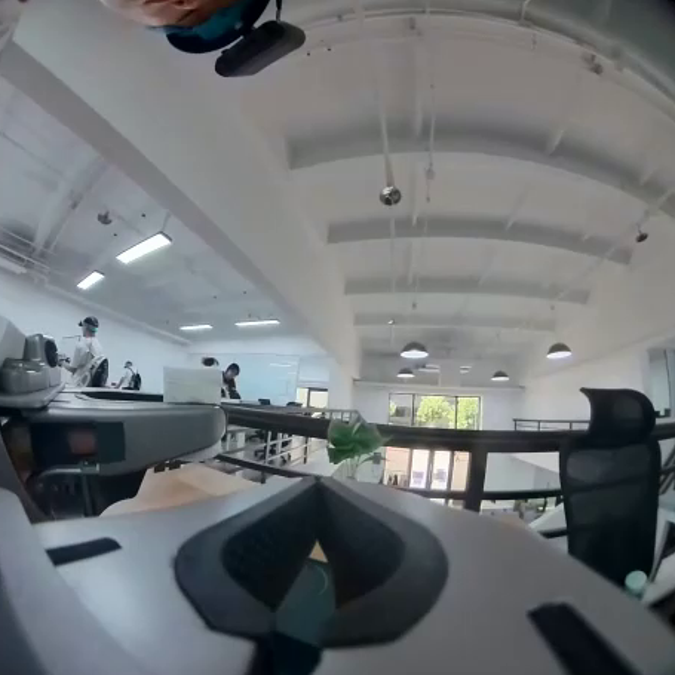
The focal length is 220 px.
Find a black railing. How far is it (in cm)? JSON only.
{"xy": [490, 435], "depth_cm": 65.5}
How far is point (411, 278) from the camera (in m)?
3.883
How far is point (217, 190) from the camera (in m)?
1.199
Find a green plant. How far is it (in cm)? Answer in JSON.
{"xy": [358, 438], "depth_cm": 49.2}
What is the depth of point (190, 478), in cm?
70.2
